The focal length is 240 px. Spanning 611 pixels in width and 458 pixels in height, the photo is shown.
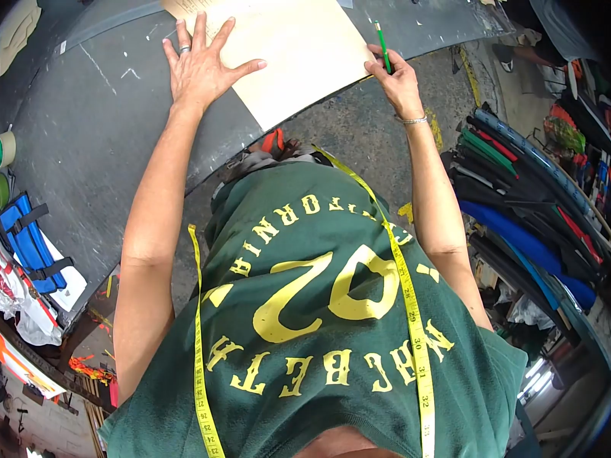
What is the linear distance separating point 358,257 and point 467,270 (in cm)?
18.7

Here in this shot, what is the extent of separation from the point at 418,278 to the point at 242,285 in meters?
0.175

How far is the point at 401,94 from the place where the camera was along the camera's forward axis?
0.322 metres

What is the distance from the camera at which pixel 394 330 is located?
0.570ft

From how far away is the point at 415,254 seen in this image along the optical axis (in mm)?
247

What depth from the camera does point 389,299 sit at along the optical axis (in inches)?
7.68

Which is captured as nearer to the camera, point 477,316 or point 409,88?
point 477,316

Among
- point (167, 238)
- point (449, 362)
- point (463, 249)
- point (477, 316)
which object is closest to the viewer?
point (449, 362)

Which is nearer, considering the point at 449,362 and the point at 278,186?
the point at 449,362

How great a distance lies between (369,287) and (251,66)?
35.6cm

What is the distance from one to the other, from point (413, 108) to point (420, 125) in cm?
3.3

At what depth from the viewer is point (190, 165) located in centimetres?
36.6

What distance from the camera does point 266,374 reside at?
14.6cm

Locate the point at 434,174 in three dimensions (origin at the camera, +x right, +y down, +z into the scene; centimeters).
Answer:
(20.6, -8.8, 32.8)

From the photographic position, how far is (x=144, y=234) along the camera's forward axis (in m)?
0.240

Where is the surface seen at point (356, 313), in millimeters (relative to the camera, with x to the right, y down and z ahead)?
(44, 71, 186)

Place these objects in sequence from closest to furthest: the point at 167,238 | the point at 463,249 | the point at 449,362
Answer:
1. the point at 449,362
2. the point at 167,238
3. the point at 463,249

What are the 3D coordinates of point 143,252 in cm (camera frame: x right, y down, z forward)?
(-19.9, 2.7, 23.8)

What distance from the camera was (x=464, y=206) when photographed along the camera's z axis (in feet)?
5.991

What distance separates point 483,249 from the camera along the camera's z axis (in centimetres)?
194.5

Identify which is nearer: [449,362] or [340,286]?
[449,362]

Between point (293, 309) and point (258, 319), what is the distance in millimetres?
36

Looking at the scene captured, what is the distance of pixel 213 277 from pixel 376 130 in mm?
1372
